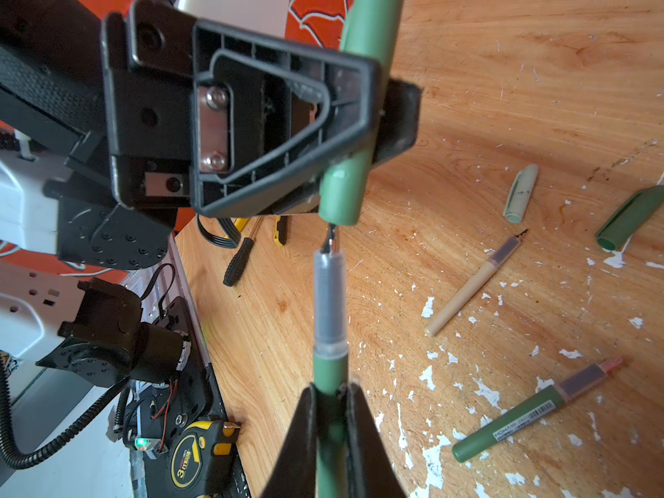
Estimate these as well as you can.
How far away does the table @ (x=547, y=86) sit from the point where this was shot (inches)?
12.2

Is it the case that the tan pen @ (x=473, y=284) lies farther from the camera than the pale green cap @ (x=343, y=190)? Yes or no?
Yes

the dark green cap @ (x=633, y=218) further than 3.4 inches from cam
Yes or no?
Yes

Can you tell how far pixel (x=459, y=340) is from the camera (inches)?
9.4

